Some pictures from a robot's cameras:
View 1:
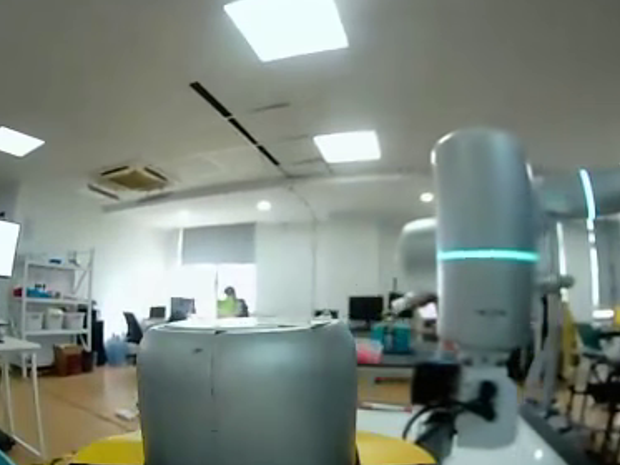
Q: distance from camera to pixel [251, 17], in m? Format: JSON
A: {"answer_m": 1.73}
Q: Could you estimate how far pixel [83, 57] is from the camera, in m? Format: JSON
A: {"answer_m": 1.86}
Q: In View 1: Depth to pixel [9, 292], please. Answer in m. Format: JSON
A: {"answer_m": 3.28}
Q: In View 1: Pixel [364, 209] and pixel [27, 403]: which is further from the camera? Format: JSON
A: {"answer": "pixel [364, 209]"}
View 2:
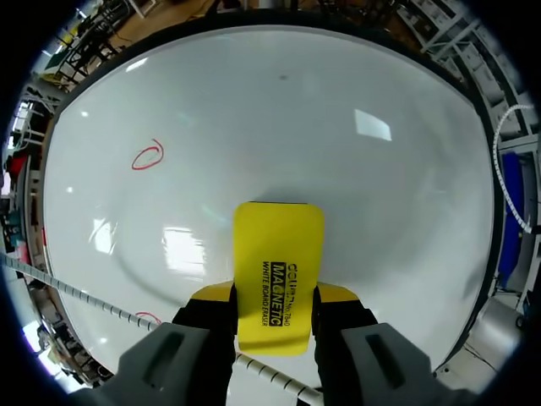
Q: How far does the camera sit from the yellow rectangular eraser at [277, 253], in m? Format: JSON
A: {"answer_m": 0.09}
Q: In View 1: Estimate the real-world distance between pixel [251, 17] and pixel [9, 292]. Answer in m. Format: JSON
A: {"answer_m": 4.33}
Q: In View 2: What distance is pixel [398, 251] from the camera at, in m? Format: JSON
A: {"answer_m": 0.12}
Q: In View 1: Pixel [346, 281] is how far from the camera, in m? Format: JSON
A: {"answer_m": 4.87}
